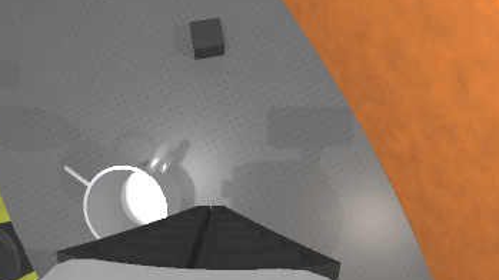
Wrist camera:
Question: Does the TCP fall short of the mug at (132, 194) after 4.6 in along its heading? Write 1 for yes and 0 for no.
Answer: 1

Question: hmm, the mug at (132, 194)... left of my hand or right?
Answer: left

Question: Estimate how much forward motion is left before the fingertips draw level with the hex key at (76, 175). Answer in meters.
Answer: 0.212 m

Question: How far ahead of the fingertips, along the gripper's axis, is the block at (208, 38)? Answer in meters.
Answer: 0.228 m

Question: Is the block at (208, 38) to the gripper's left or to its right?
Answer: left

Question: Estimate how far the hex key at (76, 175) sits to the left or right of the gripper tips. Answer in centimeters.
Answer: left by 19.0 cm

